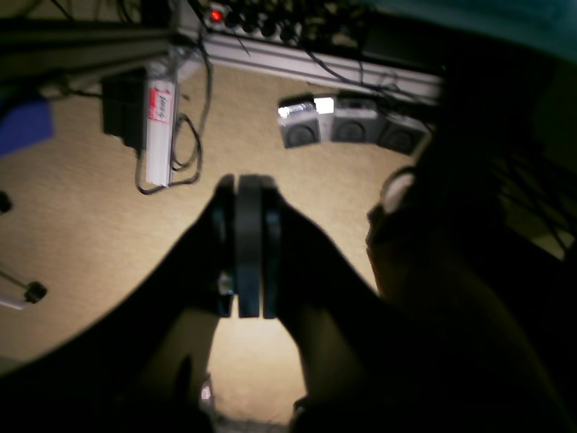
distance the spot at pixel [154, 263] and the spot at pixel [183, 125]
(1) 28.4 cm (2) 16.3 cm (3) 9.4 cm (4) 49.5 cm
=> (4)
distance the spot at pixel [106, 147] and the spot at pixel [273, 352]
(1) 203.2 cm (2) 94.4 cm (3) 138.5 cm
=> (2)
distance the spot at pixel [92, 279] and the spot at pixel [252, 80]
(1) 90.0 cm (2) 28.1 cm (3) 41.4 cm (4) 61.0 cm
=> (1)
